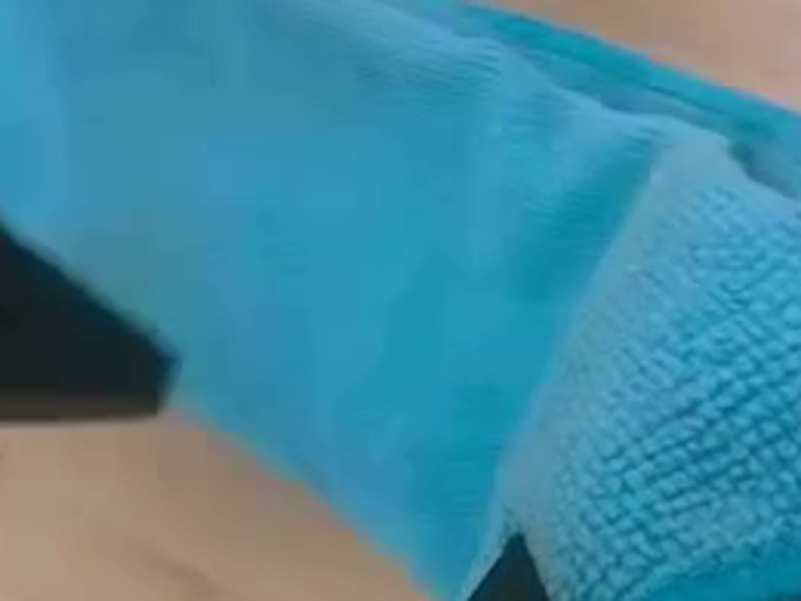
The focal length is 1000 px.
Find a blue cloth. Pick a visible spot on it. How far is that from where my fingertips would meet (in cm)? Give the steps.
Where the fingertips would meet: at (550, 571), depth ≈ 10.9 cm
Blue cloth: at (537, 288), depth ≈ 17.7 cm
Forward = object depth − fingertip depth = 17.7 − 10.9 = 6.8 cm
Right of the fingertips ≈ 0.4 cm
Down from the fingertips ≈ -3.8 cm
Distance = √(forward² + right² + down²) = √(6.8² + 0.4² + (-3.8)²) = 7.8 cm
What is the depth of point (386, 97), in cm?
18.9
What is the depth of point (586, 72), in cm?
18.7
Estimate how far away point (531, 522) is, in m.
0.099
